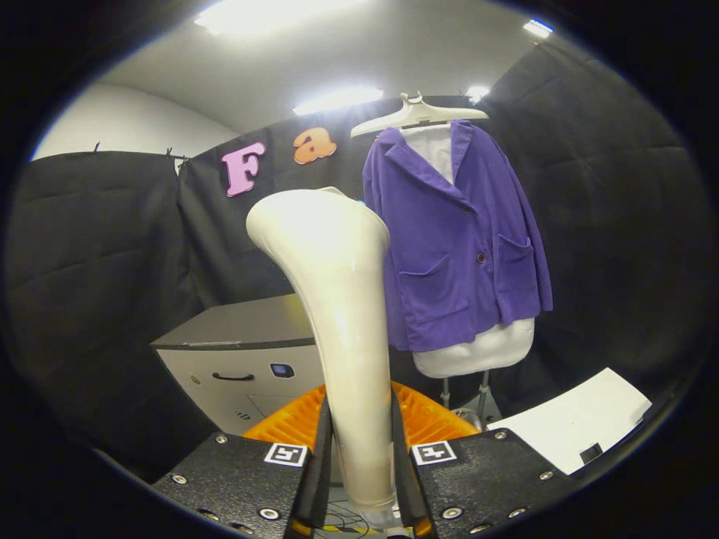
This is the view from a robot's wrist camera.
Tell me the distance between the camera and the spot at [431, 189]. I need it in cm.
50.6
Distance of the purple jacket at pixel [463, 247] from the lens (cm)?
51.1
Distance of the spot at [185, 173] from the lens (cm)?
106.4
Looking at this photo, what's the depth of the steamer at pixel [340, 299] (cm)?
11.7
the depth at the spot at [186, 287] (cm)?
102.2
